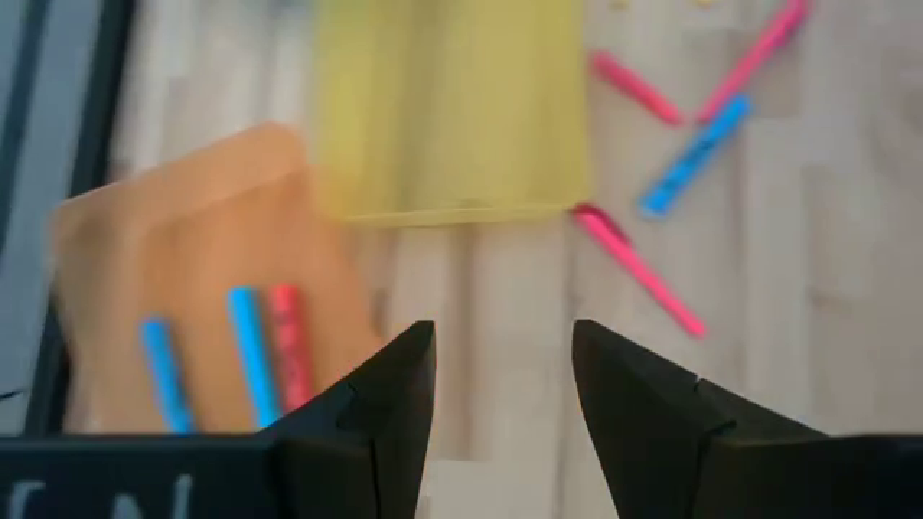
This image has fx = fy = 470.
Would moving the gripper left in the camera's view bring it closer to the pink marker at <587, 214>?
no
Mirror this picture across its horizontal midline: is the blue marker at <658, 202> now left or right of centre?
right
